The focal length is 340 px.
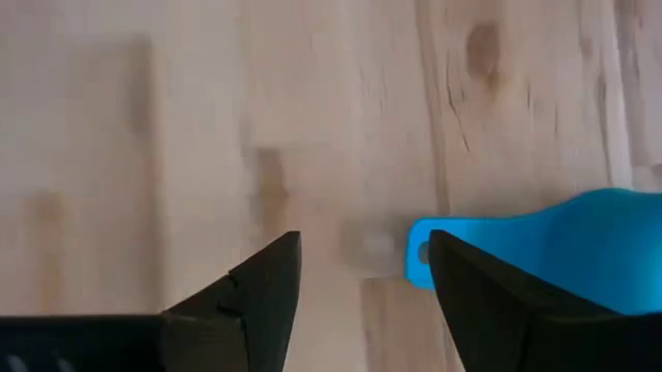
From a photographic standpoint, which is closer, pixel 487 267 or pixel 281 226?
pixel 487 267

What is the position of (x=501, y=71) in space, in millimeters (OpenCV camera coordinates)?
(76, -53, 156)

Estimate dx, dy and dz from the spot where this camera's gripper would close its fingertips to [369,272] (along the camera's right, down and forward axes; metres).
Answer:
(0.004, 0.020, 0.041)

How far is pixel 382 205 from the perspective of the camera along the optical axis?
0.498 ft

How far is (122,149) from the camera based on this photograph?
0.150 meters

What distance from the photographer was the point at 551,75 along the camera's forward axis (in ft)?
0.513

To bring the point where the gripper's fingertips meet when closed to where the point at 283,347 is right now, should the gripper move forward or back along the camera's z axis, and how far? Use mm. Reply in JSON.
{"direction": "back", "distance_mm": 26}

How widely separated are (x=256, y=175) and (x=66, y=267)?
9.3cm

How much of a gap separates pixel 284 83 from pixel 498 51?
101mm

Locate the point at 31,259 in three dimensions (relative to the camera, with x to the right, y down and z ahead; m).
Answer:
(-0.136, 0.033, 0.147)

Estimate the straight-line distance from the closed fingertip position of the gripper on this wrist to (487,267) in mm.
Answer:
40

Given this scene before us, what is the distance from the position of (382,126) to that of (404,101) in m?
0.016

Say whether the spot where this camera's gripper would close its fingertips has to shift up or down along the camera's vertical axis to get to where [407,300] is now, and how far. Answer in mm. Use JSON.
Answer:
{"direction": "down", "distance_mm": 33}

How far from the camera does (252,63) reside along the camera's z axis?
0.502 ft

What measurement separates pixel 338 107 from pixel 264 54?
1.66 inches

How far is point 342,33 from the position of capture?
15.5 cm

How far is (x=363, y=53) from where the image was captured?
155 mm

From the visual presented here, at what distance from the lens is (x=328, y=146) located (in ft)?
0.500

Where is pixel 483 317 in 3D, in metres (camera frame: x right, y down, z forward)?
(0.032, 0.029, 0.074)

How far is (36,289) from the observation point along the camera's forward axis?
14.6 centimetres

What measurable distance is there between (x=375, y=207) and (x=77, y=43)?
15.5 cm

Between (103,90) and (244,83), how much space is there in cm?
6.4

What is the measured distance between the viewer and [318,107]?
0.153 m

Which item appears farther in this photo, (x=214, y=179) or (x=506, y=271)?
(x=214, y=179)

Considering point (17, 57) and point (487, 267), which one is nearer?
point (487, 267)
